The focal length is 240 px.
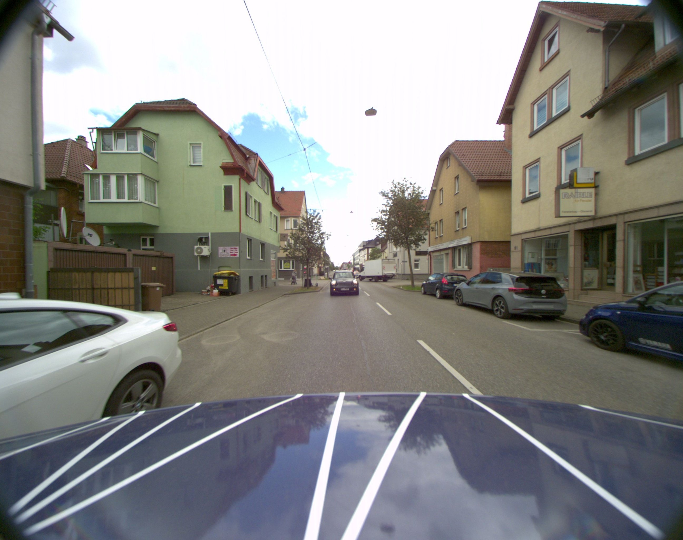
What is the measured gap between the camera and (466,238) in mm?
17511

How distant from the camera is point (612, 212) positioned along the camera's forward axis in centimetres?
826

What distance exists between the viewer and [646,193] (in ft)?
24.1

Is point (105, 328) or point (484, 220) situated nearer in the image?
point (105, 328)

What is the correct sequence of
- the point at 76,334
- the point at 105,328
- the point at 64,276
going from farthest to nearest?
the point at 64,276 > the point at 105,328 > the point at 76,334

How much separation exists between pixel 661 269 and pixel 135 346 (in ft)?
50.1

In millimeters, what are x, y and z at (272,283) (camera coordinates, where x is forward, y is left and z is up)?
(22010, 6462, -943)

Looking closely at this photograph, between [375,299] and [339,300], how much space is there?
194cm

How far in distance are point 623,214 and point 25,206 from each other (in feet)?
52.5

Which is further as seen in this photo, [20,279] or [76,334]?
[20,279]

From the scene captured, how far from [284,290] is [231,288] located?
5.78 metres

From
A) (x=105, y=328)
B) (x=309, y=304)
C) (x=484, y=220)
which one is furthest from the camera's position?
(x=484, y=220)

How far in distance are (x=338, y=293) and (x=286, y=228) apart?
2573 centimetres

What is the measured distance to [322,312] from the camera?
9488 mm

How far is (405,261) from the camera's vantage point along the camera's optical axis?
122 feet

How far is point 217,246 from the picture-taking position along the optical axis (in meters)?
15.2

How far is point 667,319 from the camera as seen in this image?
3790 millimetres

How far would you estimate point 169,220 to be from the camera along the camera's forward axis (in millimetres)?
15108

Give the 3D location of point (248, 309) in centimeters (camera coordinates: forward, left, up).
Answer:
(1068, 420, -164)

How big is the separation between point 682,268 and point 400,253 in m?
29.9

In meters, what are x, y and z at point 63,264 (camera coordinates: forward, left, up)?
(8.25, 9.60, 0.28)

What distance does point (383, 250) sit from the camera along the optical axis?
52.2m

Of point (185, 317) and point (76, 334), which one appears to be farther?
point (185, 317)
